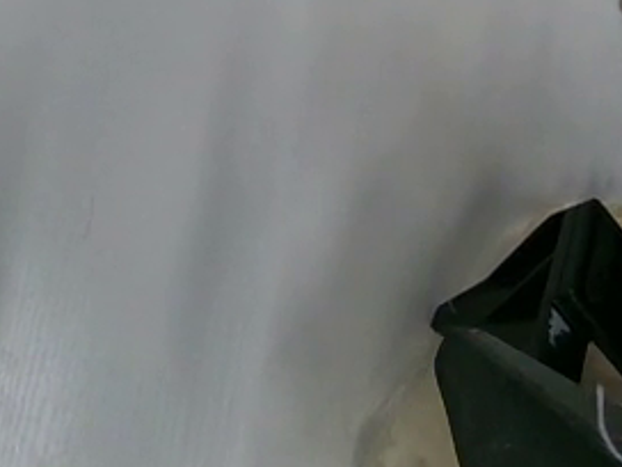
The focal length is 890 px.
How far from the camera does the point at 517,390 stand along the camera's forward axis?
12.0 cm

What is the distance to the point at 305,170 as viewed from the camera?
1.105 feet

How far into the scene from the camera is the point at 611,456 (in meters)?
0.094

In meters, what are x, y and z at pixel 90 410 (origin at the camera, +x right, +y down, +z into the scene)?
(-0.073, 0.059, 0.289)

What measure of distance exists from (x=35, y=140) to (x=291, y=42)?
106 mm

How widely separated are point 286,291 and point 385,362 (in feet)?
0.174

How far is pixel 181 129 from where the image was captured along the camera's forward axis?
309 mm

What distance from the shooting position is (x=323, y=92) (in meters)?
0.342

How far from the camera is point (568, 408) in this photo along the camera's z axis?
109 millimetres

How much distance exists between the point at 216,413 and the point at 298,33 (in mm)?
143

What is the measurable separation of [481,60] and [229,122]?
0.410ft

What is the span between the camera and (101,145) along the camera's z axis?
0.962 feet

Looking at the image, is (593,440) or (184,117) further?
(184,117)

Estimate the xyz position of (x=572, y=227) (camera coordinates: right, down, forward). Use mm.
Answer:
(84, -2, 300)

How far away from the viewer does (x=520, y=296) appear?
1.051 feet

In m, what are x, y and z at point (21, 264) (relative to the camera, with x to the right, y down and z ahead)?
(-0.093, 0.010, 0.277)

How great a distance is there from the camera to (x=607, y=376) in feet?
0.946

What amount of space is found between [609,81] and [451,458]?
19.6 centimetres

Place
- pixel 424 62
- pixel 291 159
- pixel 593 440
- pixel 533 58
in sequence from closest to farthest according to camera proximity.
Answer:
pixel 593 440
pixel 291 159
pixel 424 62
pixel 533 58

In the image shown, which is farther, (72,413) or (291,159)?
(291,159)

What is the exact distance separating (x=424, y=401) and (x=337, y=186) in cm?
9.2

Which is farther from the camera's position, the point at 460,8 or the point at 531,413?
the point at 460,8

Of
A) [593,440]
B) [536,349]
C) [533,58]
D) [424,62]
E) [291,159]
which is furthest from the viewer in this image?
[533,58]
